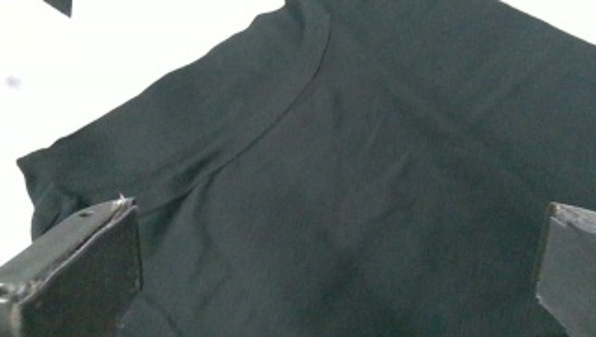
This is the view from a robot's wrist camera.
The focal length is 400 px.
> How far is pixel (15, 317) away from pixel (287, 112)? (Unit: centimetres) Leave out the unit.
20.9
> I want to know how far pixel (258, 332) is from the camera. (Unit: centimetres) Leave out the unit.
18.3
> Camera distance of pixel (15, 317)? (Unit: centimetres) Leave out the unit.
5.3
